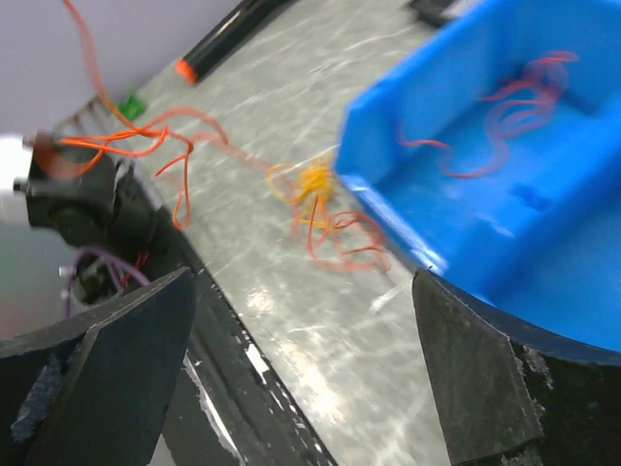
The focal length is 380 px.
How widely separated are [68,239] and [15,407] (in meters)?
0.363

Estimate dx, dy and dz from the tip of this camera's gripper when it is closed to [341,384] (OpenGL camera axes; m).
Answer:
(0.025, -0.115, -0.182)

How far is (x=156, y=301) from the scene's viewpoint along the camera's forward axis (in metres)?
0.113

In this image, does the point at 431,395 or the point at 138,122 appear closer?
the point at 431,395

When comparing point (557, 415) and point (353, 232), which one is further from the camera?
point (353, 232)

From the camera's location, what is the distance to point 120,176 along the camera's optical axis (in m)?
0.498

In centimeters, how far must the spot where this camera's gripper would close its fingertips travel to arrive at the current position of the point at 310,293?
22.8

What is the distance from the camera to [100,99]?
23.89 inches

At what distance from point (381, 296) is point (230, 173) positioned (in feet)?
0.789

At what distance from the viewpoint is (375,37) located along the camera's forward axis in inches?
19.25

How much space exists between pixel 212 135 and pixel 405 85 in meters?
0.283

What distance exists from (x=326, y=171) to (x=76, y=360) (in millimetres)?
365

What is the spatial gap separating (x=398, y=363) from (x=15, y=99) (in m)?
0.633

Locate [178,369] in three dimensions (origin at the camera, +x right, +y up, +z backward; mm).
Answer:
(-48, -48, -131)

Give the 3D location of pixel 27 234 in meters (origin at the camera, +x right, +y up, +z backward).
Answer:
(-0.402, -0.005, -0.522)

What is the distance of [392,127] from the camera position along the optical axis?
34.4cm

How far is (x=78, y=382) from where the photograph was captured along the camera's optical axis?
0.077 metres

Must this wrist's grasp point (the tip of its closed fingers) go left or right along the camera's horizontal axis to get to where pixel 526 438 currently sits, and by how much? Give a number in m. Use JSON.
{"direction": "right", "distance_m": 0.043}

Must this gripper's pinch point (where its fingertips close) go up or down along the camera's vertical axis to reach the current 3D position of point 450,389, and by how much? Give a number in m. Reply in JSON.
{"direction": "down", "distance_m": 0.027}

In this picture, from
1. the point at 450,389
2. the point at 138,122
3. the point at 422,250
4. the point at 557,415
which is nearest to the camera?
the point at 557,415

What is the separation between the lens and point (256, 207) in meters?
0.434

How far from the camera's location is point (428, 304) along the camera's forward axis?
0.426 ft

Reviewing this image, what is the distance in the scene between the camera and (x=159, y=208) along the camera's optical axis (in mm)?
477

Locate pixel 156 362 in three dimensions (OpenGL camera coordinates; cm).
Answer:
(-4.8, -3.9, -11.3)

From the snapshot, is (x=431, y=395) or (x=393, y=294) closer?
(x=431, y=395)

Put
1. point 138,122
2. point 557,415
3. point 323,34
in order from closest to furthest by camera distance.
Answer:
point 557,415
point 323,34
point 138,122

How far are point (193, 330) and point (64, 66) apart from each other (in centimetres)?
45.2
